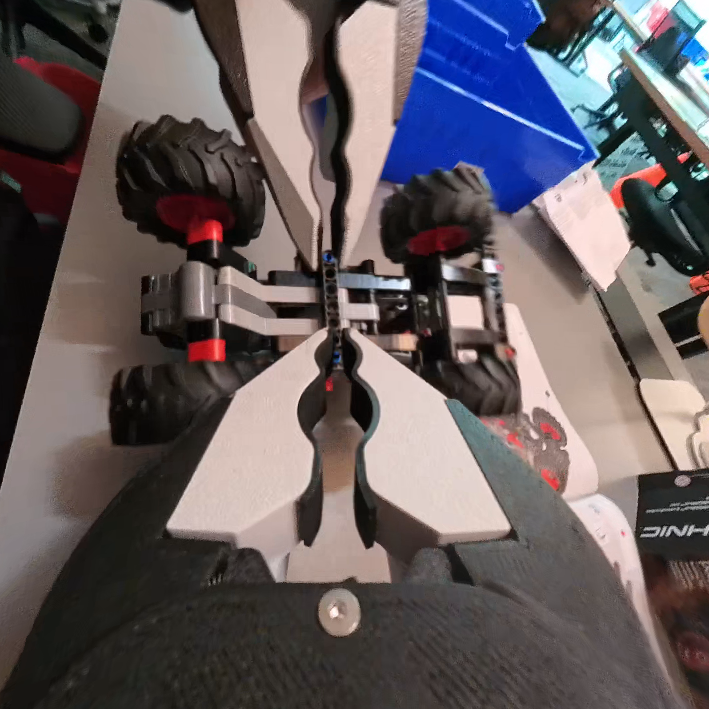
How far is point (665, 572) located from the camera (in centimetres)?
29.5

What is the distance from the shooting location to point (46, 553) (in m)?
0.14

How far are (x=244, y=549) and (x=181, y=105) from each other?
0.35m

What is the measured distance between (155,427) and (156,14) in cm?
41.1

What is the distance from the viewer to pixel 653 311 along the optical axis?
595mm

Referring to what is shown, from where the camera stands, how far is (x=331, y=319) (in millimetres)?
160

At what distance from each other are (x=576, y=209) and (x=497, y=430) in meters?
0.35

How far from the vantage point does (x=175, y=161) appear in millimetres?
125

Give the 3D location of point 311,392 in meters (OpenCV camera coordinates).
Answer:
(-0.012, 0.011, 0.100)

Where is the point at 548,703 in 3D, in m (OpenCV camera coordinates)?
(0.023, 0.041, 0.042)

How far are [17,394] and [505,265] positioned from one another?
1.487ft

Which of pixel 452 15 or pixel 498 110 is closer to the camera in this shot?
pixel 498 110

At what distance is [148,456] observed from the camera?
0.17 m

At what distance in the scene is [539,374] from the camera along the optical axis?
36.3 cm

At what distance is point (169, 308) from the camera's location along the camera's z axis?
13.2 centimetres

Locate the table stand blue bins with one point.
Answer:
(479,87)

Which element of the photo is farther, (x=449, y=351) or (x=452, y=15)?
(x=452, y=15)
